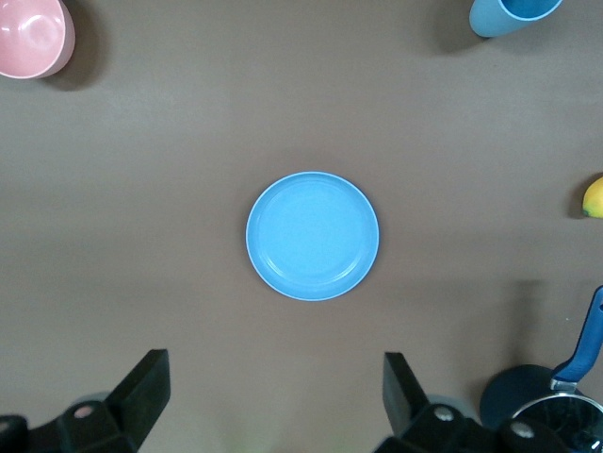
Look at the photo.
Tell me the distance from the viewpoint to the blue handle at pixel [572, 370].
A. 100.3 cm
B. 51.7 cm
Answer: B. 51.7 cm
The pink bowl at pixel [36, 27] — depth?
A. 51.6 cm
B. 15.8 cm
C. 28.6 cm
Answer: A. 51.6 cm
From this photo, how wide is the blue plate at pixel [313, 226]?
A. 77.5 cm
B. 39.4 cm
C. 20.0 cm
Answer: C. 20.0 cm
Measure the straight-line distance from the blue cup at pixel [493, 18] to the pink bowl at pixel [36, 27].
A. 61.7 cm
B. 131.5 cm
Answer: A. 61.7 cm
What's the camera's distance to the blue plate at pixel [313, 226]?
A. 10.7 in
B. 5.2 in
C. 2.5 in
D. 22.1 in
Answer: D. 22.1 in
